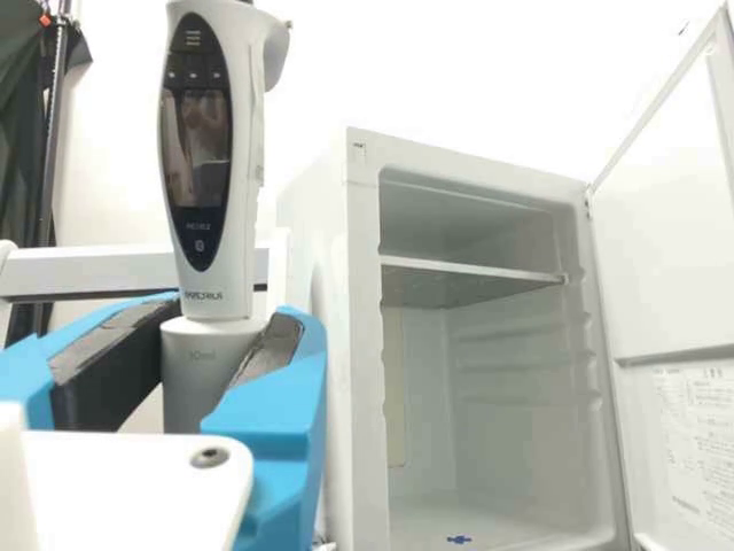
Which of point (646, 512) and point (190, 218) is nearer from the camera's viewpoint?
point (190, 218)

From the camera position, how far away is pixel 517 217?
2.073ft

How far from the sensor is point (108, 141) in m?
1.267

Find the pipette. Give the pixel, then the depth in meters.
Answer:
(218, 148), 0.110 meters

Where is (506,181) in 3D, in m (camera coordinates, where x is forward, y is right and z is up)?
(0.546, 0.147, 0.102)

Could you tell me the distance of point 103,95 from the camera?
1.285m

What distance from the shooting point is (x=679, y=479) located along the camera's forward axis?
0.441 m

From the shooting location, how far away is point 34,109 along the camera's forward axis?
1.224 m

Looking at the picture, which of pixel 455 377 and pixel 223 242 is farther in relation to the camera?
pixel 455 377

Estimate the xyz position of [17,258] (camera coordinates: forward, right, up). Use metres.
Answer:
(0.484, -0.339, 0.016)

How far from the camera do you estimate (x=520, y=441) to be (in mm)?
639

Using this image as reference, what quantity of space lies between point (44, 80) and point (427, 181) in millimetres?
1177

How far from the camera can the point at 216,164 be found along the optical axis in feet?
0.364

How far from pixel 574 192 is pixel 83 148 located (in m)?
1.196

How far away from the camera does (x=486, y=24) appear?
34.38 inches

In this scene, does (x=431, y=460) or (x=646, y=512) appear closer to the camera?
(x=646, y=512)

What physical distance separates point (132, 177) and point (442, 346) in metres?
0.918

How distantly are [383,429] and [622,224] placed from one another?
33.4 cm
